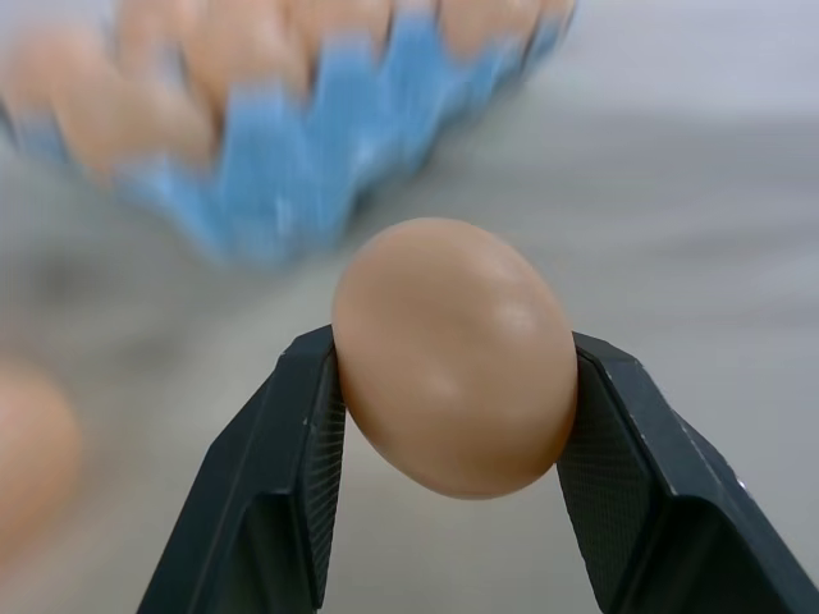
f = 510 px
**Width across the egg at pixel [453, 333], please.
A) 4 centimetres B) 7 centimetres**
A

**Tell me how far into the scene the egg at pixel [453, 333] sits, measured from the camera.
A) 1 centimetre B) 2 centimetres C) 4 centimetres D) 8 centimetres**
D

